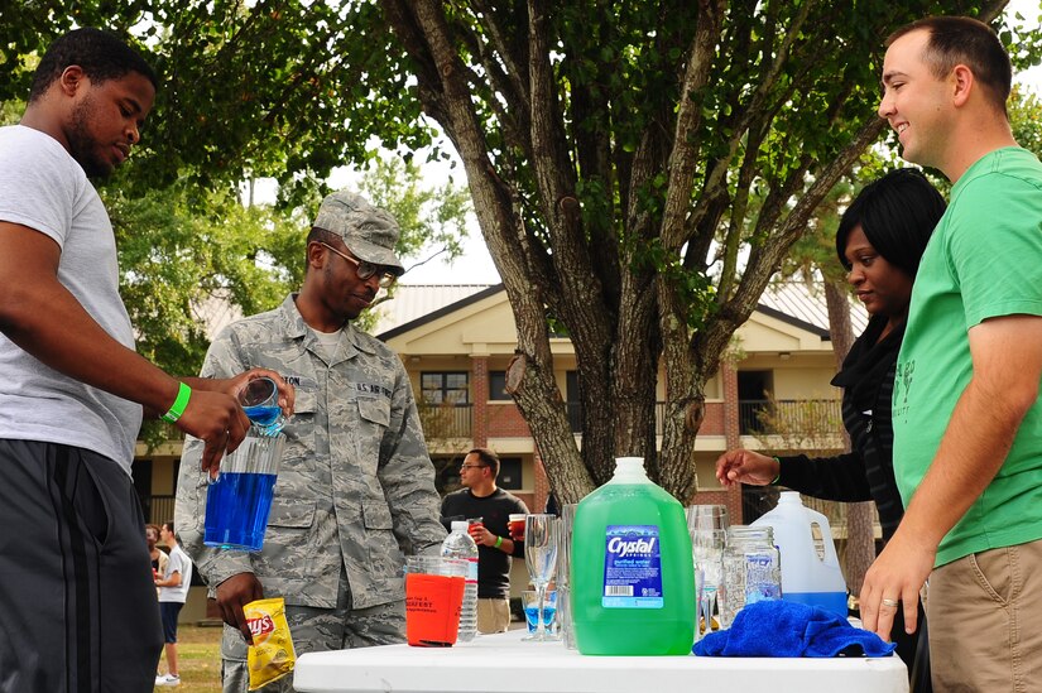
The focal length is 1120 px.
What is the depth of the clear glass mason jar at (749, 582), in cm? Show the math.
Opposite edges: (730, 526), (730, 624)
Actual size ≈ 22.8 cm
Size in the image = 624 − 526 = 98 px
Distance = focal length × actual size / size in the image = 1120 × 22.8 / 98 = 260.6 cm
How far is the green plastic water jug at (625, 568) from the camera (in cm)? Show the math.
Opposite edges: (633, 456), (633, 656)
Actual size ≈ 35.9 cm
Size in the image = 656 − 456 = 200 px
Distance = focal length × actual size / size in the image = 1120 × 35.9 / 200 = 201.0 cm
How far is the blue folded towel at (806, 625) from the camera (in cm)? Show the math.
Opposite edges: (694, 643), (893, 644)
Actual size ≈ 34.0 cm
Size in the image = √((893 − 694)² + (644 − 643)²) = 199 px
Distance = focal length × actual size / size in the image = 1120 × 34.0 / 199 = 191.4 cm
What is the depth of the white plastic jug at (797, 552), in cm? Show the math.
Opposite edges: (787, 491), (842, 616)
Actual size ≈ 37.5 cm
Size in the image = √((842 − 787)² + (616 − 491)²) = 137 px
Distance = focal length × actual size / size in the image = 1120 × 37.5 / 137 = 306.6 cm
